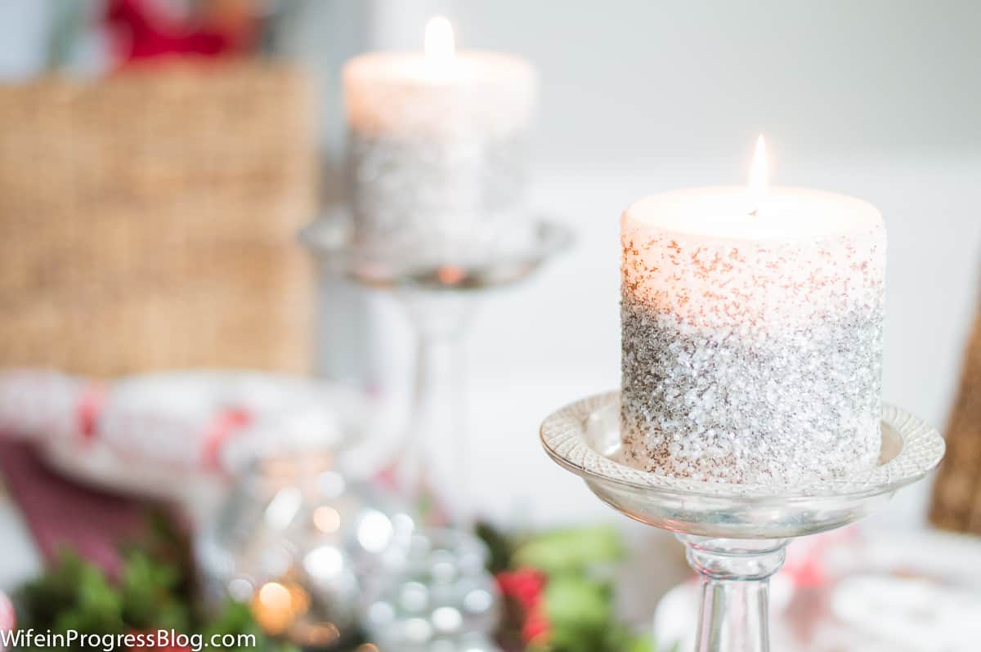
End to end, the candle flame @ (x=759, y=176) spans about 2.2 cm.
